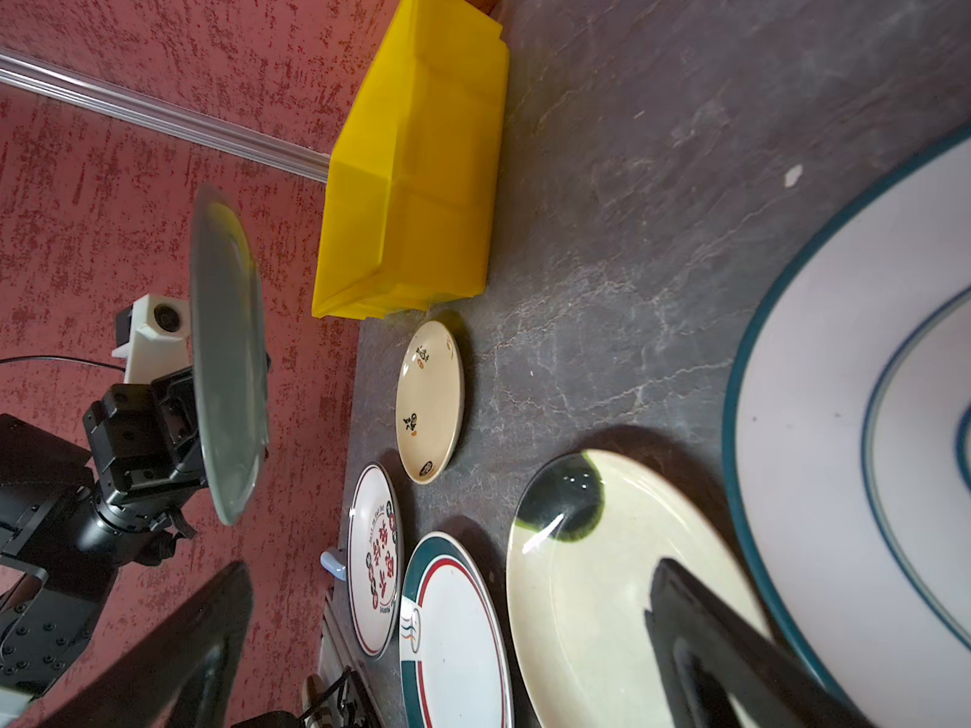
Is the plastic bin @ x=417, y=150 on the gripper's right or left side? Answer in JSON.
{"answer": "left"}
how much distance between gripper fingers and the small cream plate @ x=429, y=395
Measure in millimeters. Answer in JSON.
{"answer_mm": 343}
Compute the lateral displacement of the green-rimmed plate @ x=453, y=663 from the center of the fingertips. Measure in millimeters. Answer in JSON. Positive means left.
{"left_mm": -10}
